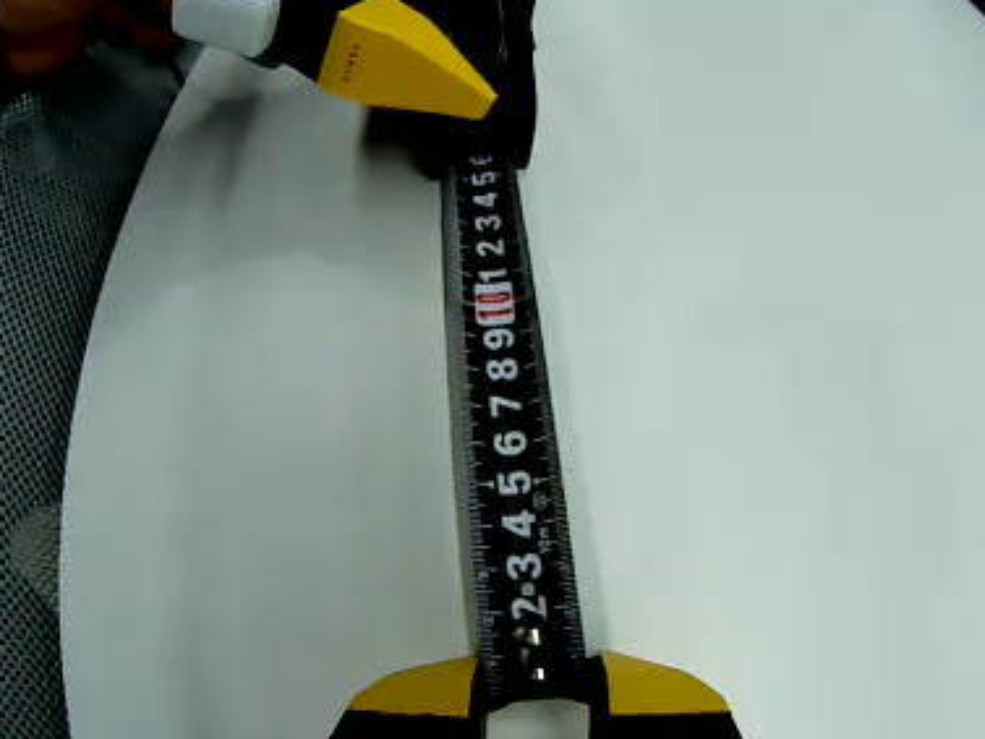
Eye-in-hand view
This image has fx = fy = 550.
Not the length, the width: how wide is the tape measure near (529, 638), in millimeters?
22 millimeters
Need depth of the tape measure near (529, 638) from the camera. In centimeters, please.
10.7 centimeters
